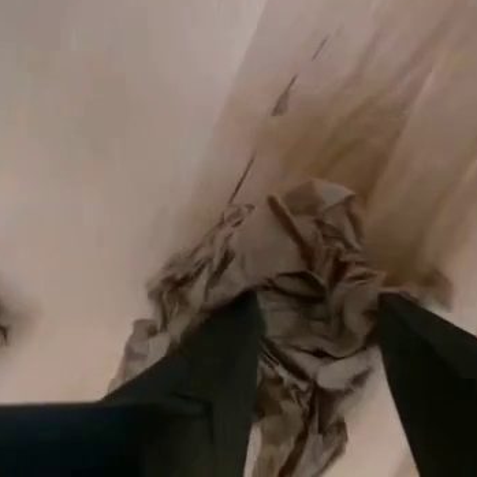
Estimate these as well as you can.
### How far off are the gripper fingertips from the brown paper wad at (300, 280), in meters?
0.010

